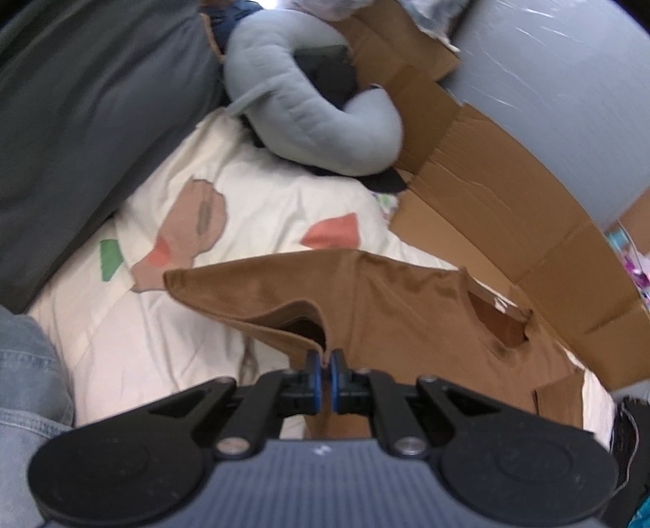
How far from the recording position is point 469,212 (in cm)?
55.1

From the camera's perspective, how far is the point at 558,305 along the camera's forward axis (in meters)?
0.496

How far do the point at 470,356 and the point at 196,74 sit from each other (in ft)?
1.761

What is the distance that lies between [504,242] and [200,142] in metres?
0.576

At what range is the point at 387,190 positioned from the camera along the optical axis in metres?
0.465

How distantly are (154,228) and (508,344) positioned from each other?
56.6 cm

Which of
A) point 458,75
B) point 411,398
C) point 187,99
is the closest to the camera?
point 411,398

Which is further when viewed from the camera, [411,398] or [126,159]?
[126,159]

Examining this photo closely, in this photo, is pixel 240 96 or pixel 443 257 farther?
pixel 443 257

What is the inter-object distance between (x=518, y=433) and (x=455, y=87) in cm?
57.3

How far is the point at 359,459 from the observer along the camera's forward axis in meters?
0.056

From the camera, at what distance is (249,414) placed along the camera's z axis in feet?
0.248

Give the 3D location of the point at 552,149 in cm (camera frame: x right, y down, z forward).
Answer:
(41.5, -22.0, 39.7)

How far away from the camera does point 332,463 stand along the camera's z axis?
0.054m

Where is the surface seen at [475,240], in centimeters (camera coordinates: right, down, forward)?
(32.1, -5.4, 57.4)

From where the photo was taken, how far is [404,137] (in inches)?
21.15

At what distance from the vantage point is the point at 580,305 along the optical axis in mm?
457

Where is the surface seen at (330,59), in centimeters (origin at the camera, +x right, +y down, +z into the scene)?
(0.8, -31.4, 37.3)

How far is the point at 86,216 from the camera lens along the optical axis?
25.7 centimetres

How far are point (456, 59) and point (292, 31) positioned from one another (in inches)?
10.77

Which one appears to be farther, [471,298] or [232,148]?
[471,298]

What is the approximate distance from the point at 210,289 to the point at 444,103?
487mm

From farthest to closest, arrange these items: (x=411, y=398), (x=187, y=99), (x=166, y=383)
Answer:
(x=187, y=99) > (x=166, y=383) > (x=411, y=398)
